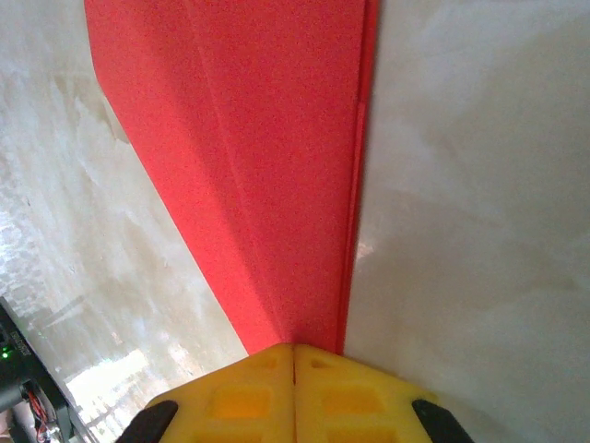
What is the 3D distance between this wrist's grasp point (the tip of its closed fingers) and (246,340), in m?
0.02

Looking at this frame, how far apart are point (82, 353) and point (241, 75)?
242 millimetres

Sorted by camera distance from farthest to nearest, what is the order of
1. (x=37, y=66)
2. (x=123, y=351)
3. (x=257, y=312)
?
(x=123, y=351) > (x=37, y=66) > (x=257, y=312)

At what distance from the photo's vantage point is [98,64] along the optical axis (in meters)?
0.11

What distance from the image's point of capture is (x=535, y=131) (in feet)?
0.16

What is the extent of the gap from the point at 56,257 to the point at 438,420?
225 millimetres

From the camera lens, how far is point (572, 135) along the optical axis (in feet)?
0.15

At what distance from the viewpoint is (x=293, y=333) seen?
8.6cm

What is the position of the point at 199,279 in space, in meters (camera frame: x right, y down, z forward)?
(-0.030, 0.017, 0.113)

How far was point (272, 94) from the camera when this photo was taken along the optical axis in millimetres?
66

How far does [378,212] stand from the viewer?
66 millimetres

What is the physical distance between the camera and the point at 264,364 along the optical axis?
7.8 centimetres

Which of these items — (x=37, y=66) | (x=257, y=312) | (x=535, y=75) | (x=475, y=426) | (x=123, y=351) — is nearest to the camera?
(x=535, y=75)

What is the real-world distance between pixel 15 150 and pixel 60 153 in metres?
0.07

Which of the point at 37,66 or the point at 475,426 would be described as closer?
the point at 475,426

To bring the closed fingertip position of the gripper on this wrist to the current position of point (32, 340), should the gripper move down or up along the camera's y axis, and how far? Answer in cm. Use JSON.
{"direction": "down", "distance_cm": 7.6}

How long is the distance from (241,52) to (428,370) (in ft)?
0.23

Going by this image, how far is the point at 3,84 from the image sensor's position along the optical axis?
0.18 m

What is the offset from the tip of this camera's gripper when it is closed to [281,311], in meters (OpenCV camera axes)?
(-0.004, -0.015, -0.008)

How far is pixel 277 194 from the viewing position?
7.4 centimetres

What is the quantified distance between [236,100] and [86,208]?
119 mm

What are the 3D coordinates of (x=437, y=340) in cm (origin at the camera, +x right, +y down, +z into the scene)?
(2.6, 2.1, 6.6)

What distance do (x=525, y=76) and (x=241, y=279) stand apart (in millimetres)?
72

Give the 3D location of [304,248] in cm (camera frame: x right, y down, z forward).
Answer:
(0.2, 0.5, 7.5)

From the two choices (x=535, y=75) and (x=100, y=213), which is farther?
(x=100, y=213)

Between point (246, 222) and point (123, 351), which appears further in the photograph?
point (123, 351)

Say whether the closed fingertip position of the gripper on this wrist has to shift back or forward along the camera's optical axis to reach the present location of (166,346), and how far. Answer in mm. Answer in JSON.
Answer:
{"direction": "forward", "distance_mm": 52}
